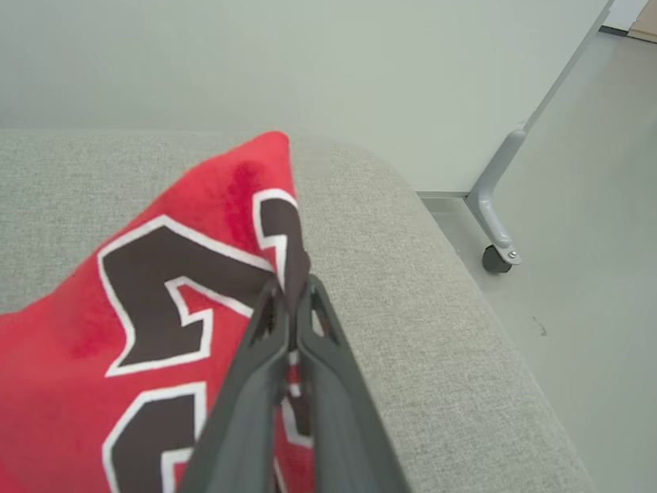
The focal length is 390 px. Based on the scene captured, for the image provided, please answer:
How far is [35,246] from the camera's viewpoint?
0.709ft

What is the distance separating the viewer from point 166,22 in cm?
50.6

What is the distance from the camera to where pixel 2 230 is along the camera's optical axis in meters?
0.217

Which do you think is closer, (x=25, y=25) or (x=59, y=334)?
(x=59, y=334)

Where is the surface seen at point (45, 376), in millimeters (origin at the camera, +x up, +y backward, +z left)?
(-40, -110, 87)

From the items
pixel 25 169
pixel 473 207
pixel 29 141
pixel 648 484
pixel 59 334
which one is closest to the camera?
pixel 59 334

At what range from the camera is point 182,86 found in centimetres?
57.4

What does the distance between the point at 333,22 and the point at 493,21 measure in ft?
0.851

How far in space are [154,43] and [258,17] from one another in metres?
0.149

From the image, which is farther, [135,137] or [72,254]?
[135,137]

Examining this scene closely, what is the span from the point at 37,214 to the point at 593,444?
2.478 ft

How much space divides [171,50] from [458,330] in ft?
1.701

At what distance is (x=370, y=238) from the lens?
0.317 m

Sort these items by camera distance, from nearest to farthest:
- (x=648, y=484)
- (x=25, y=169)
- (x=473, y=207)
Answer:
(x=25, y=169) → (x=648, y=484) → (x=473, y=207)

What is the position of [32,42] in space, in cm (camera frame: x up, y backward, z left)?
(27.0, -47.0, 38.8)

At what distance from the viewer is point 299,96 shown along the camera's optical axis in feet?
2.121

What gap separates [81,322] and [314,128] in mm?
628

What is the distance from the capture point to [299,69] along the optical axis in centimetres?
61.2

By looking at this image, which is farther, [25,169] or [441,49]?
[441,49]

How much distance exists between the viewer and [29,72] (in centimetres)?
49.3

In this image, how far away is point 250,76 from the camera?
0.598m

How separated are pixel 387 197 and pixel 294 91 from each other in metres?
0.349

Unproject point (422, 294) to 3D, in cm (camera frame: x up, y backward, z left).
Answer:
(-3.5, -29.6, -6.7)
